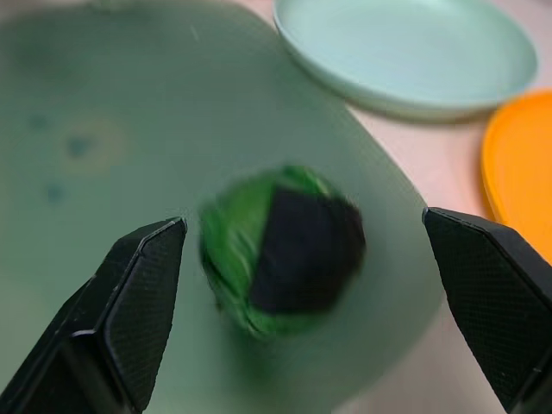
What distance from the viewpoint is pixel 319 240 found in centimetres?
10.1

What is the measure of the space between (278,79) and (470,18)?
0.618 feet

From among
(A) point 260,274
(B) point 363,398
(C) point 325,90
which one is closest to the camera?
(A) point 260,274

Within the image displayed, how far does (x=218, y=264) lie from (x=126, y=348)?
4.4 centimetres

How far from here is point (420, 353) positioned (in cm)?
13.2

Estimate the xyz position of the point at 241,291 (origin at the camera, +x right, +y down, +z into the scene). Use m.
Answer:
(-0.009, 0.025, 0.099)

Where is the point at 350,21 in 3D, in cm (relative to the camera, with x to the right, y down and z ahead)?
(6.7, -15.7, 28.6)

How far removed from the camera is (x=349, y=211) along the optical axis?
0.11m

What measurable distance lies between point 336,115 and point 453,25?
16.9 centimetres

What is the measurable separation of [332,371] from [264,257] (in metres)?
0.06

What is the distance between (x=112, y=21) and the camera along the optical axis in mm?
255

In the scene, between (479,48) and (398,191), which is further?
(479,48)

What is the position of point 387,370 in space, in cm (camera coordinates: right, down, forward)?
(4.4, 6.3, 12.9)

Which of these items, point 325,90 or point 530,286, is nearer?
point 530,286

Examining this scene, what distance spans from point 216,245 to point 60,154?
12.4 cm

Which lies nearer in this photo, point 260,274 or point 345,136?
point 260,274

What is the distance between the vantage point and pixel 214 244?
105mm

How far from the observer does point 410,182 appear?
0.618ft

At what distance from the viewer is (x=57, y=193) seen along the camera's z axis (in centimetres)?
16.2

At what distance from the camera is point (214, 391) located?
11.7cm

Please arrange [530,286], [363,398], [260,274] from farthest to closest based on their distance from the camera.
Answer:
[363,398], [260,274], [530,286]

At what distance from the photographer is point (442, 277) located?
9.2 cm

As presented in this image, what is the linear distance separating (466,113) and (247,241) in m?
0.18
